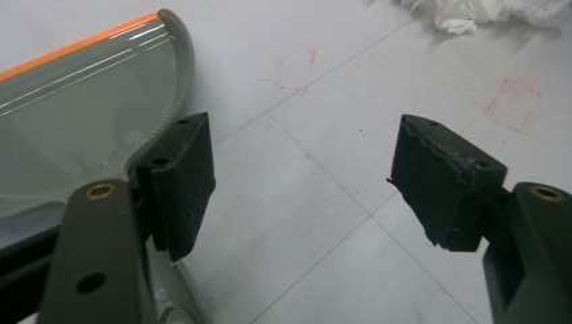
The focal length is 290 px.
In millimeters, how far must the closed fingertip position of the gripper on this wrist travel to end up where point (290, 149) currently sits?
74

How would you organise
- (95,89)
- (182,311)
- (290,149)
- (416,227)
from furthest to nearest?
(95,89), (290,149), (416,227), (182,311)

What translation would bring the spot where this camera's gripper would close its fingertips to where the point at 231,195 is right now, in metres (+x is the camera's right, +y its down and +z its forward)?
(-0.036, 0.023, 0.059)

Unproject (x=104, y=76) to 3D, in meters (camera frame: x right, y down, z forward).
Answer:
(-0.130, -0.062, 0.208)

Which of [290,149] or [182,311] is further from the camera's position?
[290,149]

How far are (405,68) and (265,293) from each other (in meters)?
0.18

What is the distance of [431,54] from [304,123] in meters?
0.12

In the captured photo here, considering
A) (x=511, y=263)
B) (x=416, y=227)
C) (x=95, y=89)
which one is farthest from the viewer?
(x=95, y=89)

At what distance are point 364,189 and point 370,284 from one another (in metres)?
0.05

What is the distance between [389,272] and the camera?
14.6 cm

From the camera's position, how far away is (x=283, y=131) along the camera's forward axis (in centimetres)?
18.8

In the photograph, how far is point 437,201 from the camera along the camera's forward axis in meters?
0.09

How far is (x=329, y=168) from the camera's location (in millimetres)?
175

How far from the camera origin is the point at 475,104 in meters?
0.20

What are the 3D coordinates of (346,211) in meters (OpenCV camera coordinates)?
(0.033, 0.027, 0.162)

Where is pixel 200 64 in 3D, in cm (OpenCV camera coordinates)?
(-6.4, -7.3, 21.7)

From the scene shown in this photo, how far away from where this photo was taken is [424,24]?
0.785 feet

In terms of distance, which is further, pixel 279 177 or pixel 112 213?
pixel 279 177

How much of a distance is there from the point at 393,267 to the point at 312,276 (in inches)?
1.62

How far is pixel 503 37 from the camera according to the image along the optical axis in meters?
0.23

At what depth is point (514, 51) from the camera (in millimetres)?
224

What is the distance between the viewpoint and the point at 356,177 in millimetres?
172

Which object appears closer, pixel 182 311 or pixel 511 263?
pixel 511 263

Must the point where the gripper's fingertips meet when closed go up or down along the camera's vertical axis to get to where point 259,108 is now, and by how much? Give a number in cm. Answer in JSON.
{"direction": "up", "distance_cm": 3.1}

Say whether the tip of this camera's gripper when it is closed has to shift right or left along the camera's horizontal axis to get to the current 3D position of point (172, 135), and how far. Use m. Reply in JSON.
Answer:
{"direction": "left", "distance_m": 0.041}

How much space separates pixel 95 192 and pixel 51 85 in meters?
0.18

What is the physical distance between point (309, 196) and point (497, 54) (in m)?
0.19
